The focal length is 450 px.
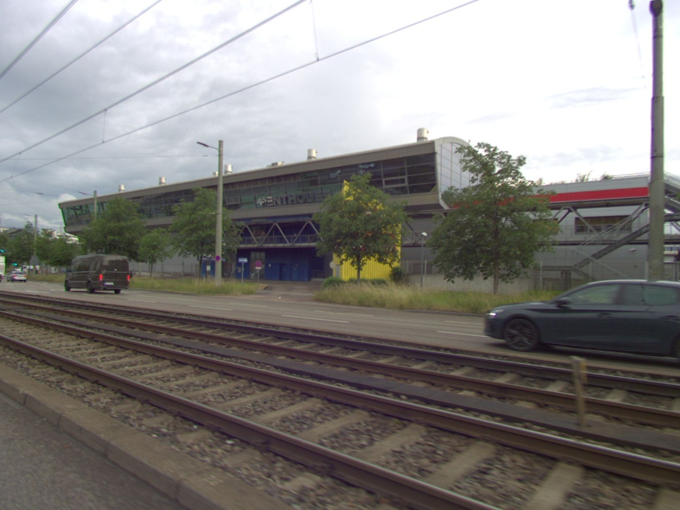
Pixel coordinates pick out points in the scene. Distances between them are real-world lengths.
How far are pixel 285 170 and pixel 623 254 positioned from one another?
126ft

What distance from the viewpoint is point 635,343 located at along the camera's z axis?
25.9 ft

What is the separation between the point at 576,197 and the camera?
149 feet

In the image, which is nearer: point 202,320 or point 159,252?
point 202,320

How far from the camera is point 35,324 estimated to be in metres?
11.2

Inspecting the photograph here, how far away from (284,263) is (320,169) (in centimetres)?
1366

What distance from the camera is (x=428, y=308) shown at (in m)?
20.1

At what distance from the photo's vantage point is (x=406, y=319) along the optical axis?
15.9 m

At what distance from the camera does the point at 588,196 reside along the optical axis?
4486 cm

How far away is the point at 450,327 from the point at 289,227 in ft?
163

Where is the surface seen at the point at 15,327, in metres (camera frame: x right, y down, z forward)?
(-8.34, 1.82, 11.11)

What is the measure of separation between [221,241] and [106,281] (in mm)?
9148

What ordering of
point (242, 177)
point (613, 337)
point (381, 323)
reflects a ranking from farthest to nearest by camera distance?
point (242, 177), point (381, 323), point (613, 337)

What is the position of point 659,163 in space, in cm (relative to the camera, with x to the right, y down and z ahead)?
(1180, -331, 1759)

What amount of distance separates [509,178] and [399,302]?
827cm

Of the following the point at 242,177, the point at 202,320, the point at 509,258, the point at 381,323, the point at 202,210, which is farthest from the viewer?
the point at 242,177

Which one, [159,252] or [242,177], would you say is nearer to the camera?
[159,252]

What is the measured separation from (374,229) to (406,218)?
6.76ft

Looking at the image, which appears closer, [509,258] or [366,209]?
[509,258]

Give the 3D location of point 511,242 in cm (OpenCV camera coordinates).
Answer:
(794, -56, 2165)

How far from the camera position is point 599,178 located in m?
44.4

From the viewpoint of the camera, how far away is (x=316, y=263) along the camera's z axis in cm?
6112

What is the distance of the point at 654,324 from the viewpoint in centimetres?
784
